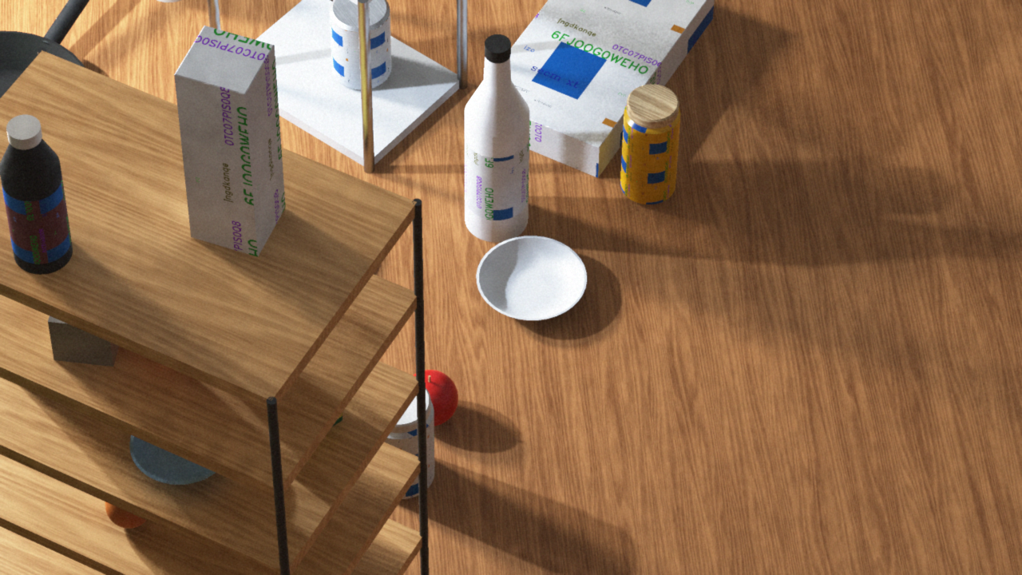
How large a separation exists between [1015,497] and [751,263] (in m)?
0.443

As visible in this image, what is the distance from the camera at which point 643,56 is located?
13.127ft

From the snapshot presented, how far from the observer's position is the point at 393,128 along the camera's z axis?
3.974 metres

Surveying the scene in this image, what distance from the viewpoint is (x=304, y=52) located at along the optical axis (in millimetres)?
4057

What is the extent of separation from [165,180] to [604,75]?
3.481 feet

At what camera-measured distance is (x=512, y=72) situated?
398.2 centimetres

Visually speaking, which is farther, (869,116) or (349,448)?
(869,116)

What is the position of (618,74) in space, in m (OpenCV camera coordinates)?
(0.132, -0.262, 3.981)

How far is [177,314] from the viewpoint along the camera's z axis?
9.589 ft

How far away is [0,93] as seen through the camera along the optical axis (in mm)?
4021

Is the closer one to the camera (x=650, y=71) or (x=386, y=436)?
(x=386, y=436)

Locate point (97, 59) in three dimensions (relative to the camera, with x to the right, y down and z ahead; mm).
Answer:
(-519, -287, 4066)

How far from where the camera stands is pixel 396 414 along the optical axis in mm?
3188

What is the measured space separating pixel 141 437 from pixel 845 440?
0.991 metres

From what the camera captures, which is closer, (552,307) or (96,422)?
(96,422)

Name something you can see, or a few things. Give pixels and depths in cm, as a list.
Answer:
- bowl [531,278]: 383.5 cm
- jar [650,144]: 382.8 cm

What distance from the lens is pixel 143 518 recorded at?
10.243ft

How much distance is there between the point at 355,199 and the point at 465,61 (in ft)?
3.318
